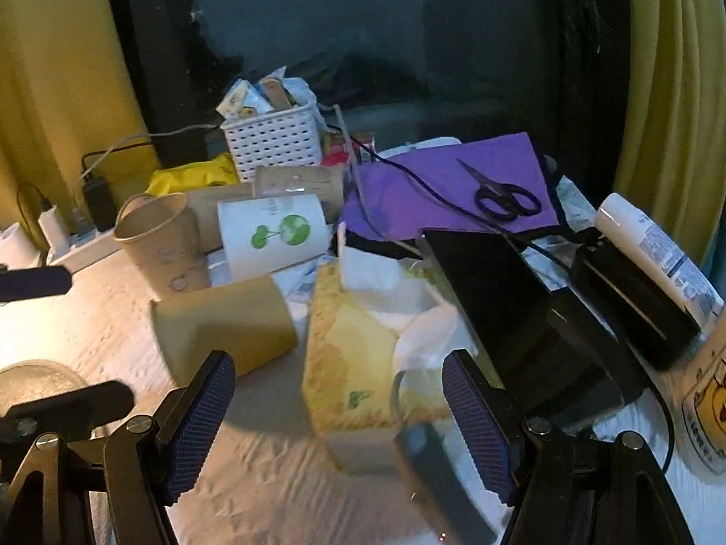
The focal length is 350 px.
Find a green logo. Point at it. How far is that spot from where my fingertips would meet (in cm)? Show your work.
Where the fingertips would meet: pixel (341, 358), depth ≈ 12.9 cm
Green logo: pixel (293, 230), depth ≈ 27.3 cm
Ahead = object depth - fingertip depth = 27.3 - 12.9 = 14.4 cm
Right of the fingertips ≈ -3.6 cm
Down from the fingertips ≈ -6.1 cm
Total distance = √(ahead² + right² + down²) = √(14.4² + (-3.6)² + (-6.1)²) = 16.0 cm
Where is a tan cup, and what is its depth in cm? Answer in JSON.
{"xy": [158, 233], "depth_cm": 23.7}
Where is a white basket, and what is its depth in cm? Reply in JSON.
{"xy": [278, 138], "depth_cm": 35.1}
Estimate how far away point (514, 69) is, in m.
0.697
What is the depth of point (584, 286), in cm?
20.5
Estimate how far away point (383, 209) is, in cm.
31.2
